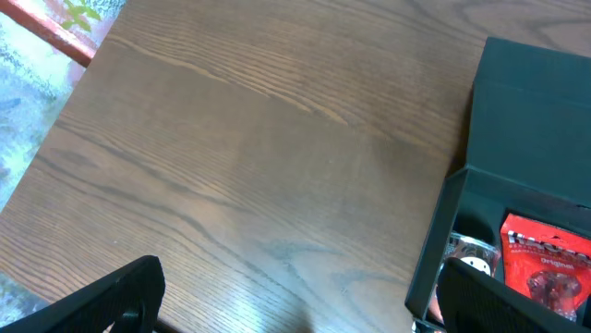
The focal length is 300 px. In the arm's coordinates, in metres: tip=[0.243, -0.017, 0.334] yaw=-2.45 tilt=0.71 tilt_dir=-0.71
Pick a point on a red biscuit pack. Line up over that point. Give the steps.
Red biscuit pack: pixel (547, 253)
Spot straight below the gripper: (328, 249)
Error right in the picture ≈ 0.262 m
Error up in the picture ≈ -0.002 m
Picture right, in the arm's axes = (cos(yaw), sin(yaw)) = (cos(-2.45), sin(-2.45)) = (-0.770, -0.638)
Picture up, in the arm's axes = (-sin(yaw), cos(yaw)) = (0.638, -0.770)
Move = error right × picture right + error up × picture up = 0.262 × (-0.770, -0.638) + (-0.002) × (0.638, -0.770) = (-0.203, -0.166) m
Goal = tip + move = (0.243, -0.017) + (-0.203, -0.166) = (0.040, -0.183) m
Distance to move = √((-0.203)² + (-0.166)²) = 0.262 m
Lined up before moving (within 0.02 m)? 0.262 ≥ 0.02, so no
